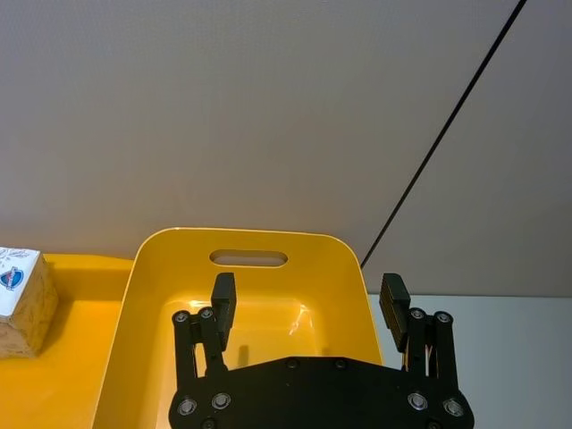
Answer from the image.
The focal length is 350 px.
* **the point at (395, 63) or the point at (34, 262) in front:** the point at (395, 63)
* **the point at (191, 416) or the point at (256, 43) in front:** the point at (191, 416)
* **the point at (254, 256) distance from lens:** 374 mm
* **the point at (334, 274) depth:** 369 mm
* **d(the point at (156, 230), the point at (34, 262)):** 102 mm
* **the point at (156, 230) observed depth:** 330 mm
